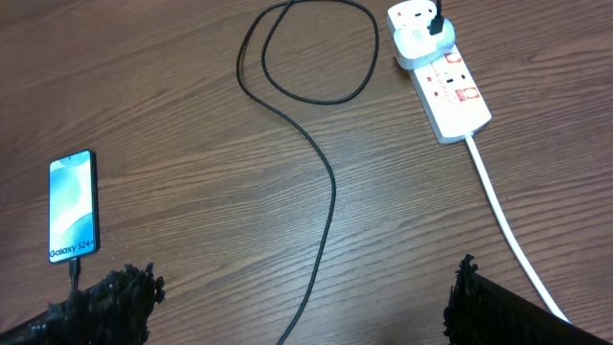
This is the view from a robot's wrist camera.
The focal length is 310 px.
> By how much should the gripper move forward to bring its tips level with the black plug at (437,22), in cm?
About 32.4 centimeters, forward only.
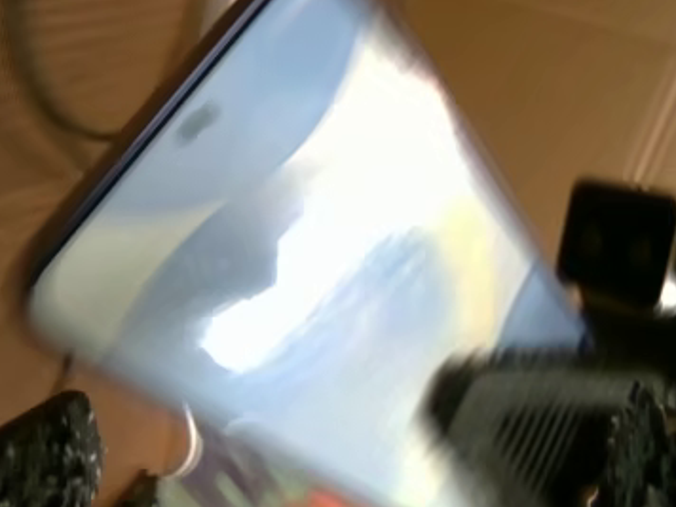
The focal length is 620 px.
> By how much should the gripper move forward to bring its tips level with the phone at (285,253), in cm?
About 2.3 centimeters, forward only.
